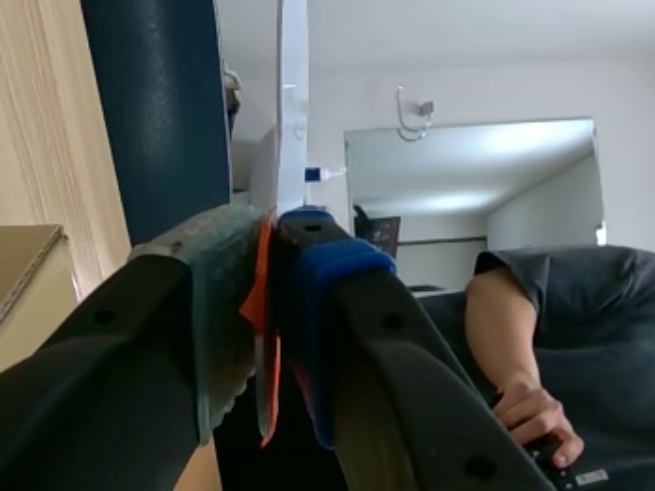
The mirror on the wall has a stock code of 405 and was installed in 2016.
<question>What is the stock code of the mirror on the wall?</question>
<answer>The mirror's stock code is 405.</answer>
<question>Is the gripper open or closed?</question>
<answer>Closed</answer>
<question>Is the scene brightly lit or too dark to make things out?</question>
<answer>The scene is lit well enough to make things out clearly.</answer>
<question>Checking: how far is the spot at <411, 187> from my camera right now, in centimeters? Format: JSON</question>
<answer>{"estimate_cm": 329.7}</answer>
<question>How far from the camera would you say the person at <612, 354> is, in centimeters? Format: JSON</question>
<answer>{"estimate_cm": 104.4}</answer>
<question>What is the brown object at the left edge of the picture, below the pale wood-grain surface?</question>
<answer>It looks like part of a cardboard box.</answer>
